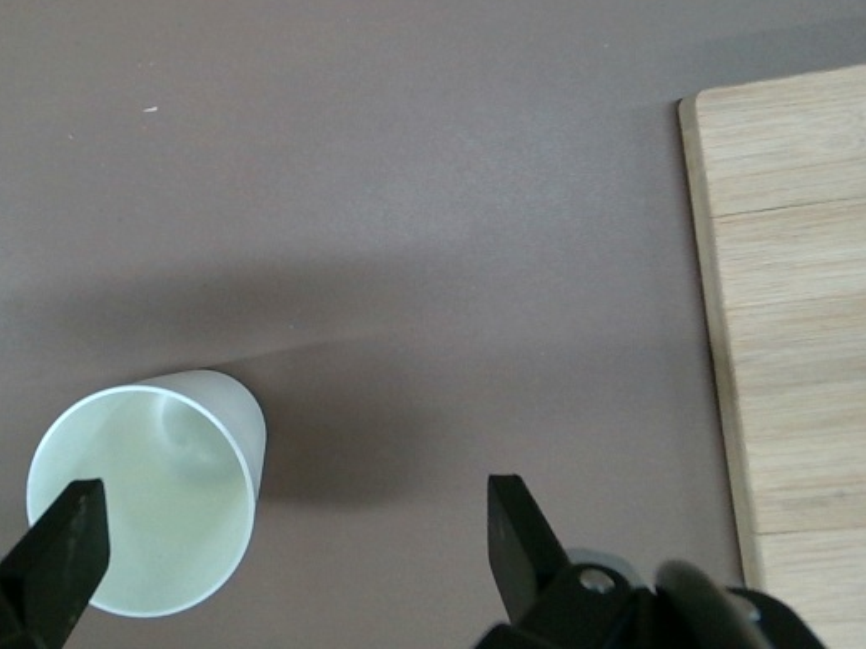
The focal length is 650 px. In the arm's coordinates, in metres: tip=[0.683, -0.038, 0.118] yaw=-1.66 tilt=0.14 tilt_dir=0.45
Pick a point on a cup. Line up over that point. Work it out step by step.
Cup: at (154, 491)
Going straight down, the gripper lands at: (332, 389)
Gap right in the image ~ -0.072 m
Gap up in the image ~ -0.037 m
Image right, in the arm's axes = (cos(yaw), sin(yaw)) = (cos(-1.66), sin(-1.66)) = (-0.089, -0.996)
Image up, in the arm's axes = (-sin(yaw), cos(yaw)) = (0.996, -0.089)
Move = gap right * image right + gap up * image up = -0.072 * (-0.089, -0.996) + (-0.037) * (0.996, -0.089) = (-0.030, 0.075) m
New position = tip + move = (0.683, -0.038) + (-0.030, 0.075) = (0.653, 0.037) m
Length of the move = sqrt((-0.030)**2 + 0.075**2) = 0.081 m
Lined up before the move (within 0.02 m)? 0.081 >= 0.02, so no
